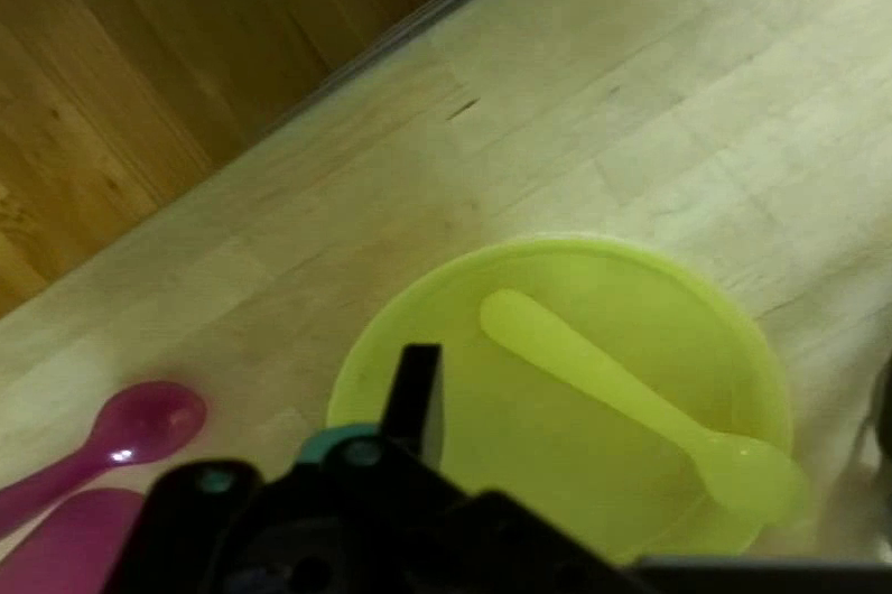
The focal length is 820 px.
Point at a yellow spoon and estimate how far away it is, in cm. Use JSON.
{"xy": [613, 383], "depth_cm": 33.5}
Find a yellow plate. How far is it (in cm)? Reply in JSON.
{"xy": [538, 430], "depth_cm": 34.5}
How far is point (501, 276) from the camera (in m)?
0.313
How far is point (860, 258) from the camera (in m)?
0.318
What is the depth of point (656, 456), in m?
0.351
